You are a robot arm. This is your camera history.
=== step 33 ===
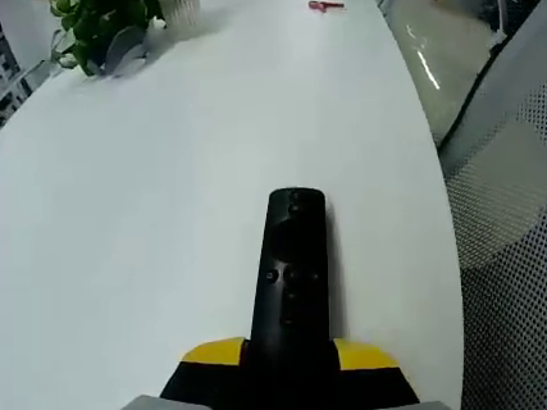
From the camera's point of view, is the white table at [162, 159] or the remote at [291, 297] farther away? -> The white table, I'd say.
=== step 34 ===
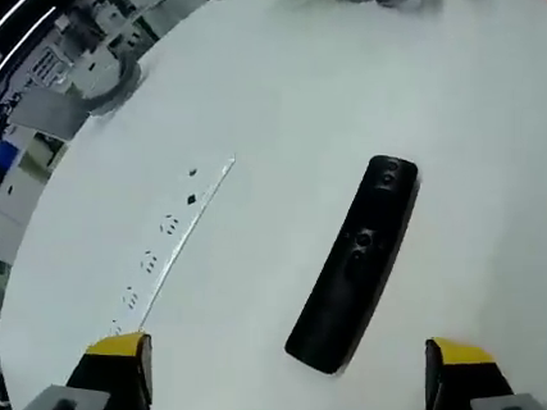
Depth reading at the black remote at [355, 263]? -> About 6.7 in.
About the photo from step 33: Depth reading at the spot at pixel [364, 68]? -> Roughly 11.7 in.
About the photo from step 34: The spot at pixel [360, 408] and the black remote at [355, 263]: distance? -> approx 4.0 in
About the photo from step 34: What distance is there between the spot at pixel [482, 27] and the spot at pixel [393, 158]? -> Estimated: 11.4 in.
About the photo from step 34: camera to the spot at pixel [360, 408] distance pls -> Somewhere near 5.2 in.
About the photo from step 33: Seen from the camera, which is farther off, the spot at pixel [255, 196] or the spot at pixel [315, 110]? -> I'd go with the spot at pixel [315, 110].
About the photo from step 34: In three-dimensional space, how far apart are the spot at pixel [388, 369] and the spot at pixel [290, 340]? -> Roughly 2.7 in in a straight line.
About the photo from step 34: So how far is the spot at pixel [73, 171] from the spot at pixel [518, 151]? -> About 28.7 in.
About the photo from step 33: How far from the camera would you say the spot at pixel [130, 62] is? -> 15.9 in or so.
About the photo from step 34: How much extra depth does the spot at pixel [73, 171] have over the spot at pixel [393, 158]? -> My estimate is 11.4 in.
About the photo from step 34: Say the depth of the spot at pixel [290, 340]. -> I'd estimate 6.5 in.
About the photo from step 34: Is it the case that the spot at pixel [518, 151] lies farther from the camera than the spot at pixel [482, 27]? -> No
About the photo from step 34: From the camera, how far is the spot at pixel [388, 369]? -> About 5.4 in from the camera.
